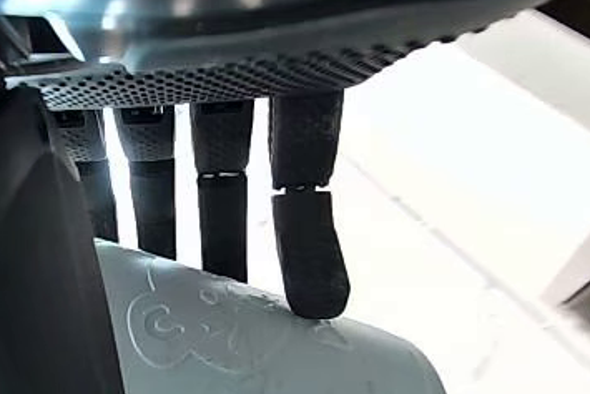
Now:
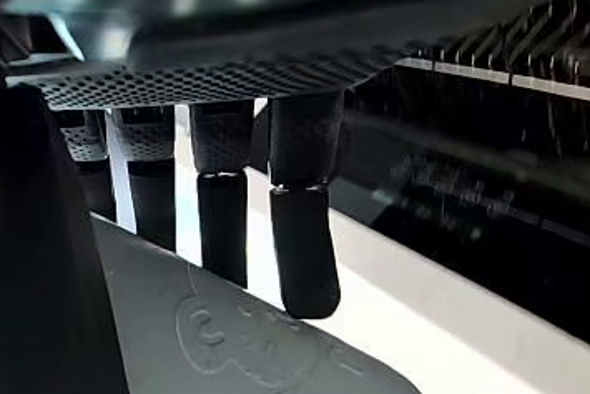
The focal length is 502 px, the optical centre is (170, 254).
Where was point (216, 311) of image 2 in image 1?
moved
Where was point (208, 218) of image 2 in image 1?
on the gripper
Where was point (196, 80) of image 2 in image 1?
on the gripper
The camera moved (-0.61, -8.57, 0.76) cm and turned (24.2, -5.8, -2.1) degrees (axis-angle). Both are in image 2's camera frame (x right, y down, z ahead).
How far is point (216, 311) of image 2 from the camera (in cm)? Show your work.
Same point in image 1: it moved, so can't triangulate
Depth ≈ 10.4 cm
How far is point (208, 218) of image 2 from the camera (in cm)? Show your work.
Same point in image 1: it moves with the camera, so can't triangulate
Depth ≈ 15.2 cm
